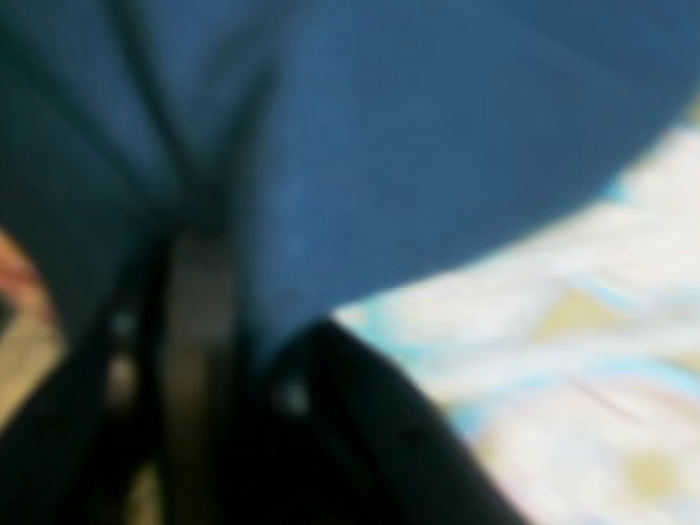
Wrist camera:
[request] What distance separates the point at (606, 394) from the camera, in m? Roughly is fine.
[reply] approx. 0.19 meters
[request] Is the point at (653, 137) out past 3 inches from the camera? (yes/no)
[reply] yes
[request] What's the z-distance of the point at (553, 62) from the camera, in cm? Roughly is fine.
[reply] approx. 17 centimeters
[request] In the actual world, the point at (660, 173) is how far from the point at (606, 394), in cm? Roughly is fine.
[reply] approx. 5 centimeters
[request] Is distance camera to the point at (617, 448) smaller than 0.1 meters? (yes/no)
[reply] no
